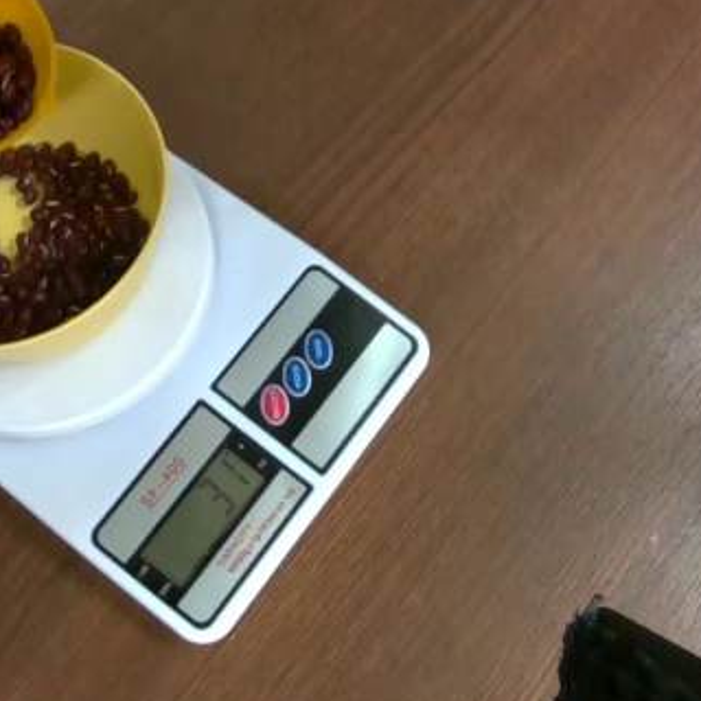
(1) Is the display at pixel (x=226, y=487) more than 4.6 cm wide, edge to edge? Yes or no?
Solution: No.
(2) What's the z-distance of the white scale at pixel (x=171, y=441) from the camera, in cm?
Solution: 27.5
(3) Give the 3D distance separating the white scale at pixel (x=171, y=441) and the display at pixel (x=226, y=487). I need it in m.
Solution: 0.027
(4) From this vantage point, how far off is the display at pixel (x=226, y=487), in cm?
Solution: 27.3
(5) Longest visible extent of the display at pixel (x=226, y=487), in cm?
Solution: 5.2
